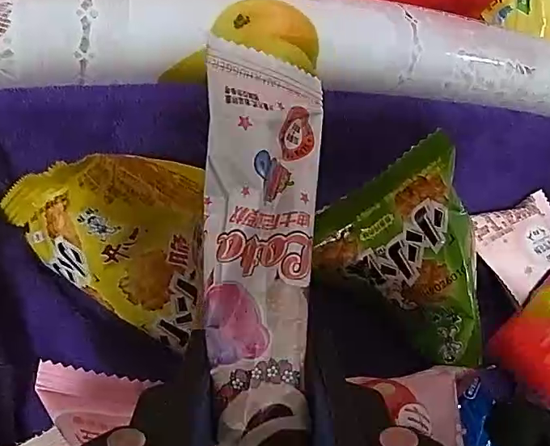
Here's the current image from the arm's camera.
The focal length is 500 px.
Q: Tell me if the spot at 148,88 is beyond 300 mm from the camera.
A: no
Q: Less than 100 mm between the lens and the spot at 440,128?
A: no
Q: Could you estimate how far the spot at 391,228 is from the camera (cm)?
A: ~16.5 cm
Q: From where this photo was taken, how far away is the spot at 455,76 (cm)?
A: ~20.1 cm
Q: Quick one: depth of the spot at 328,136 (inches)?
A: ~7.9 in
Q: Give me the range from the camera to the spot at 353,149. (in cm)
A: ~20.8 cm
